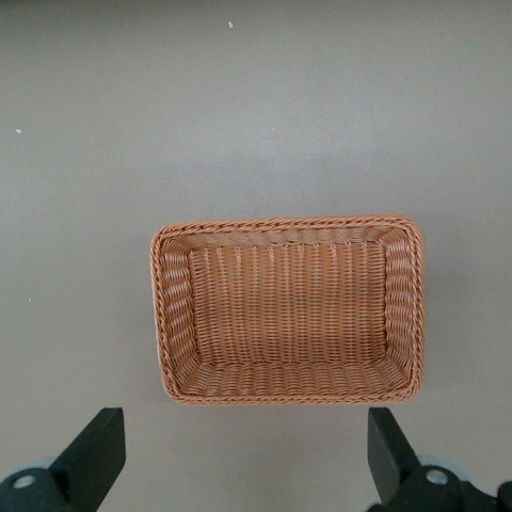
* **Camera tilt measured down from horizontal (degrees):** 81
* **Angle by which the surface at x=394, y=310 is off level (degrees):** 67
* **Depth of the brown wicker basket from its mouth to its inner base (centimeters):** 6.3
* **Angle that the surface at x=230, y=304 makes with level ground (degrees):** 1
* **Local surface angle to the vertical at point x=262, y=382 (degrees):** 17
